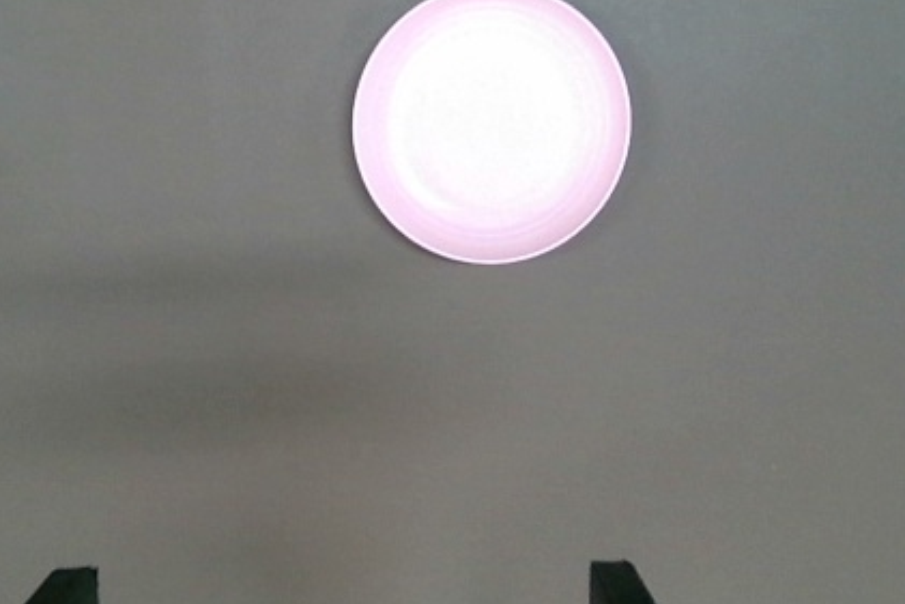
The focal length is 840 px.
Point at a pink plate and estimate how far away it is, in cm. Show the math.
Position in the image: (493, 95)
Endpoints: (392, 223), (591, 23)
Size in pixels = √((591 - 392)² + (223 - 23)²) = 282 px
Actual size ≈ 19.8 cm
Depth = focal length · actual size / size in pixels = 840 · 19.8 / 282 = 59.0 cm
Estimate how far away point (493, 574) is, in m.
0.679
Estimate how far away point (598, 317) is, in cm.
63.8
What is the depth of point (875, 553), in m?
0.672
